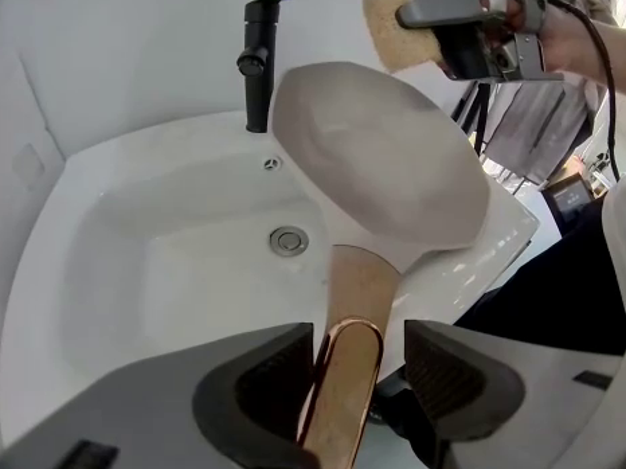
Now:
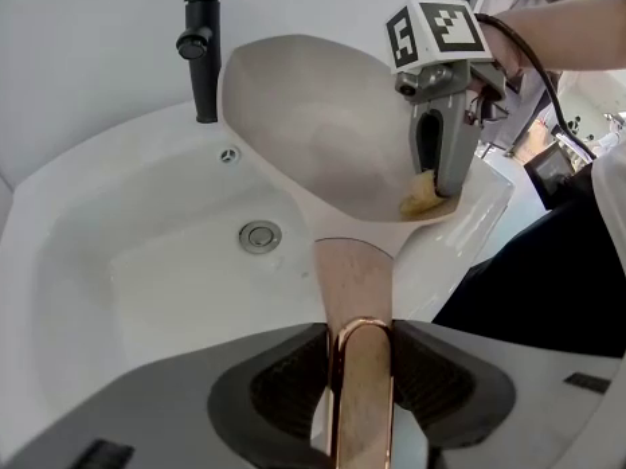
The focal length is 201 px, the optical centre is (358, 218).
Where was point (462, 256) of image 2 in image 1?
[476, 280]
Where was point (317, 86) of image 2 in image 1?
[358, 111]
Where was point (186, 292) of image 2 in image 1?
[211, 280]
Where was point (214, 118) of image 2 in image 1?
[263, 130]
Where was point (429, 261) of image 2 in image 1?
[442, 284]
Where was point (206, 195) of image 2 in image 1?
[245, 196]
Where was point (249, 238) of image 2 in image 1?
[278, 241]
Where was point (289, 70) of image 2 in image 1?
[334, 94]
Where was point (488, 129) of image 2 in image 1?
[523, 162]
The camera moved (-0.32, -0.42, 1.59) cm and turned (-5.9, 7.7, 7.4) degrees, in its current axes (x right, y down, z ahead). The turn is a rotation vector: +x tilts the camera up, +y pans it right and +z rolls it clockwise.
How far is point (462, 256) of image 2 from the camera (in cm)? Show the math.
In image 1: (476, 280)
Lens distortion: too large to triangulate
Estimated depth: about 17.6 cm
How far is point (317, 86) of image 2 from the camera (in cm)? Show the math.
In image 1: (358, 111)
Lens distortion: too large to triangulate
Estimated depth: about 27.8 cm
